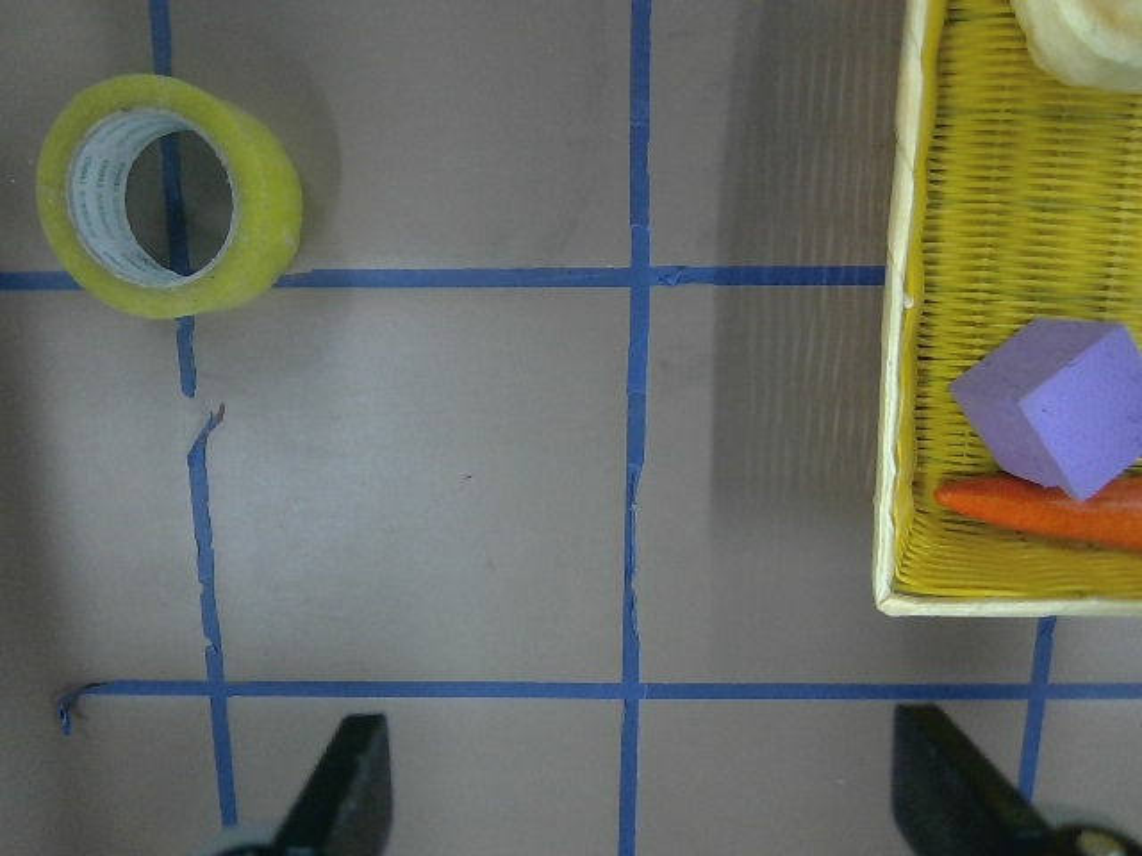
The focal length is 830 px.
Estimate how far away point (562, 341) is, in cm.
44.3
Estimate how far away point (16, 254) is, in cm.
44.4
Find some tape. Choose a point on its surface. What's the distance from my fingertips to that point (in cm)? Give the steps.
Where the fingertips would meet: pixel (636, 728), depth ≈ 16.0 cm
Tape: pixel (116, 116), depth ≈ 38.3 cm
Ahead = object depth - fingertip depth = 38.3 - 16.0 = 22.3 cm
Right of the fingertips ≈ -22.4 cm
Down from the fingertips ≈ -20.4 cm
Distance = √(ahead² + right² + down²) = √(22.3² + (-22.4)² + (-20.4)²) = 37.6 cm
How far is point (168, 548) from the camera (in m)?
0.47
